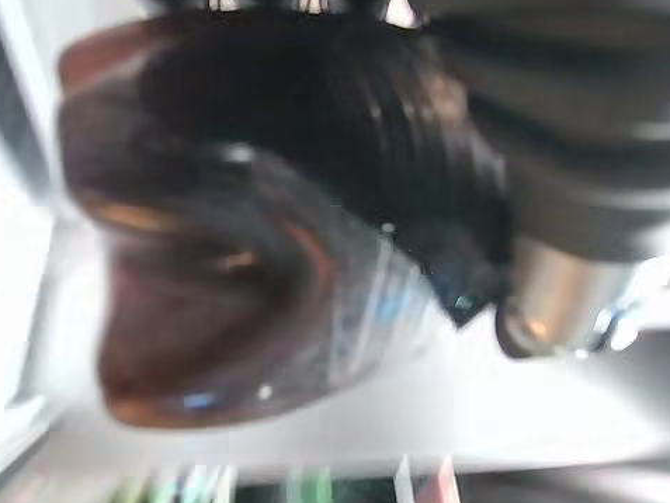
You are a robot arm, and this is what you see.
| depth to the surface at <406, 336> | 3.8 inches |
| the surface at <388, 226> z distance from camera | 3.3 inches |
| the surface at <160, 235> distance from lens | 3.5 inches |
| the surface at <254, 219> camera range | 3.6 inches |
| camera depth of the surface at <392, 204> | 3.3 inches |
| spatial distance the surface at <143, 77> to the surface at <254, 219> | 1.4 inches |
| range to the surface at <143, 77> | 3.4 inches |
